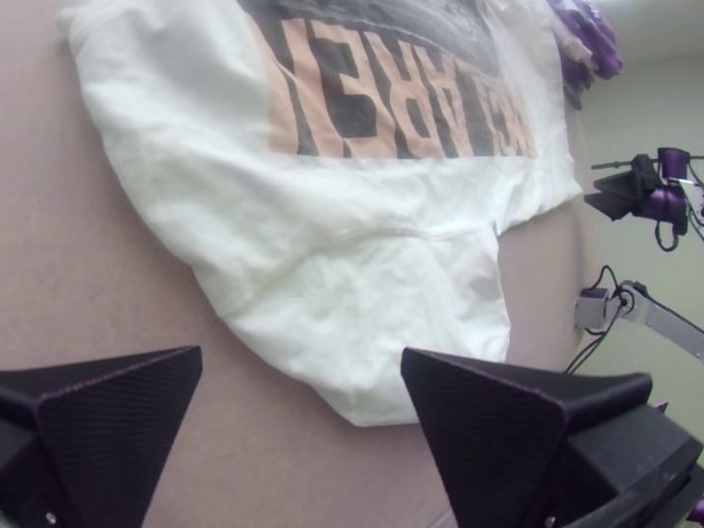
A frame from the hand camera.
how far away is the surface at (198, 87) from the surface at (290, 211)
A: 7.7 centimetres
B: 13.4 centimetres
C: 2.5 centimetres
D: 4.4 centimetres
A: 7.7 centimetres

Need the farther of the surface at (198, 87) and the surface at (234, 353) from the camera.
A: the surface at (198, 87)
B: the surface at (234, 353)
B: the surface at (234, 353)

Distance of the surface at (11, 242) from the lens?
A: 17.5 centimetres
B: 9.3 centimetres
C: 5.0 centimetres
B: 9.3 centimetres

